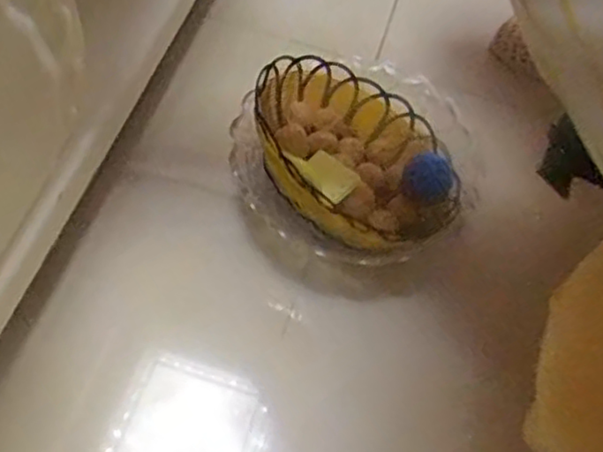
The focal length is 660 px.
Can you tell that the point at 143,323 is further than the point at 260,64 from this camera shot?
No

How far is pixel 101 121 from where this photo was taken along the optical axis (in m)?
0.579

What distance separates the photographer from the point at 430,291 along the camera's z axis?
0.622 metres

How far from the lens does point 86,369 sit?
0.572 meters

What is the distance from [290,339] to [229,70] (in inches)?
12.91

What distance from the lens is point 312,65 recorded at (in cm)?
66.4

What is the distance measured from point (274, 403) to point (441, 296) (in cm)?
18.2

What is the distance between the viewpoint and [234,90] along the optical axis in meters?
0.745

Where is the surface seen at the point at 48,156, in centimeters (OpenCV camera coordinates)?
(-20.2, -5.5, 52.0)

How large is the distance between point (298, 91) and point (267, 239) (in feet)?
0.496

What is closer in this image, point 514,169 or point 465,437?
point 465,437

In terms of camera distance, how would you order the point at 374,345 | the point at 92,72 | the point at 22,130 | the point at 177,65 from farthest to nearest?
the point at 177,65, the point at 374,345, the point at 92,72, the point at 22,130

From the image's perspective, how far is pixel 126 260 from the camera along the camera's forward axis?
0.623 metres

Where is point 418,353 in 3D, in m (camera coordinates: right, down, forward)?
(0.105, 0.115, 0.600)

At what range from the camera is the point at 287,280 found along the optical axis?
0.634m

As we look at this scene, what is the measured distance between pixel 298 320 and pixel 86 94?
276 mm

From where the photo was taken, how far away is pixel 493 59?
2.605 ft

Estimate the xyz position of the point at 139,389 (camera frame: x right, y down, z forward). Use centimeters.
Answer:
(-14.3, 14.4, 57.6)

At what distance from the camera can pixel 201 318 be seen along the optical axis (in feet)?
2.007

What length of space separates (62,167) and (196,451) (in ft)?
0.865

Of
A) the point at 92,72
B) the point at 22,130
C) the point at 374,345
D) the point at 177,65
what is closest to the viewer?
the point at 22,130

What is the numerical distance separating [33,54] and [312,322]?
33.3cm

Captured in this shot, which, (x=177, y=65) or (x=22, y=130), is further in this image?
(x=177, y=65)
